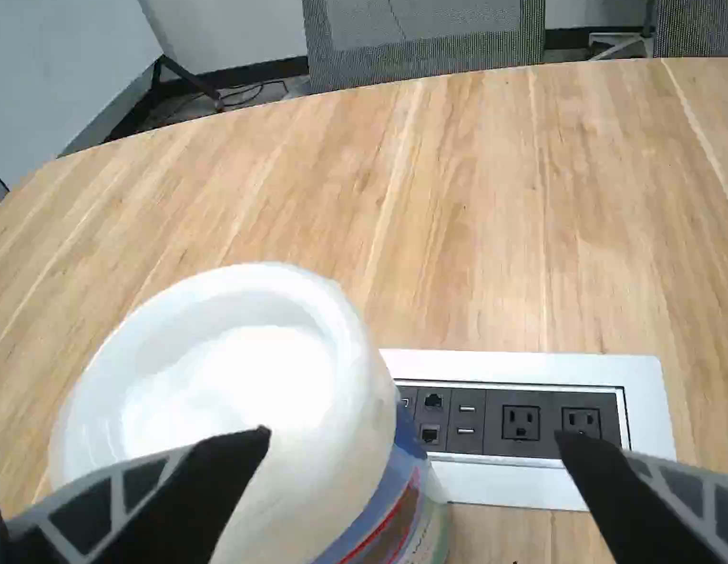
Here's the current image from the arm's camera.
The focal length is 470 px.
Prompt: Which one is deeper in the image, the canister at [221, 376] or the silver power outlet panel at [532, 424]?
[1] the canister [2] the silver power outlet panel
Response: 2

Prompt: Is pixel [537, 335] out past 20 centimeters from the camera?
[1] Yes [2] No
Response: 1

Prompt: Tell me the distance from the viewpoint to pixel [111, 277].
[1] 28 centimeters [2] 56 centimeters
Response: 2

Prompt: From where this photo was taken, how far away is pixel [458, 226]?
[1] 26 centimeters [2] 85 centimeters [3] 47 centimeters [4] 153 centimeters
Response: 3

Prompt: please estimate depth for pixel [680, 518]
[1] 13 centimeters [2] 6 centimeters
Response: 2

